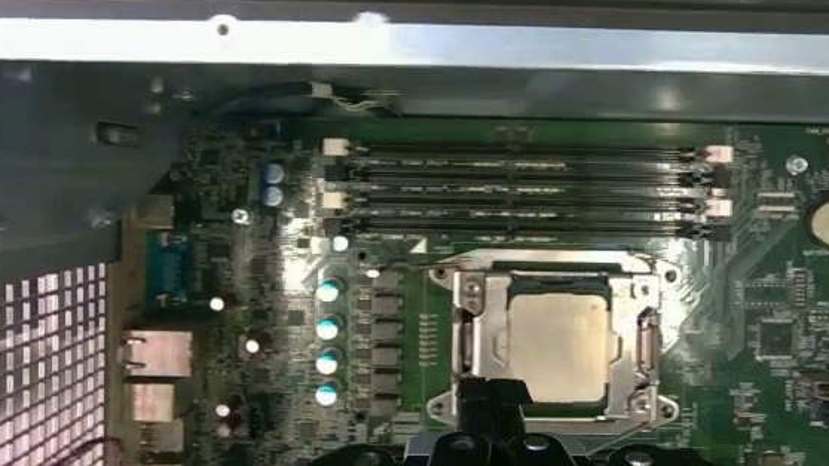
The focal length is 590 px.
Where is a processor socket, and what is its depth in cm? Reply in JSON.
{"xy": [559, 319], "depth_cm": 23.5}
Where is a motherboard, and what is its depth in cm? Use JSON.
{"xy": [684, 285], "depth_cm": 24.3}
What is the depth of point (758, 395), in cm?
24.4
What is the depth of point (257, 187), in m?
0.243
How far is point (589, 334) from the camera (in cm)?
23.5
